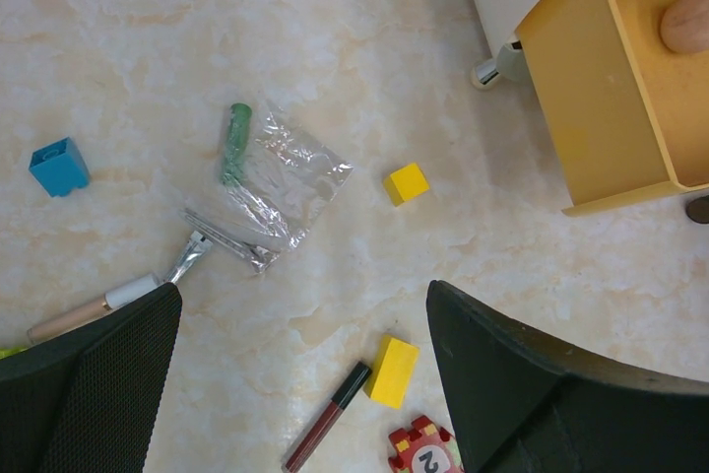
Operator: Do you know how wide the yellow block at (393, 365) is? Give it in m.
Robot: 0.030 metres, roughly.
Operator: How long is the yellow block at (393, 365)? Give it in m.
Robot: I'd put the yellow block at (393, 365) at 0.049 metres.
Operator: How far off is the dark red lip stick at (358, 374) from the yellow cube at (405, 184)? Give it in m.
Robot: That's roughly 0.157 metres.
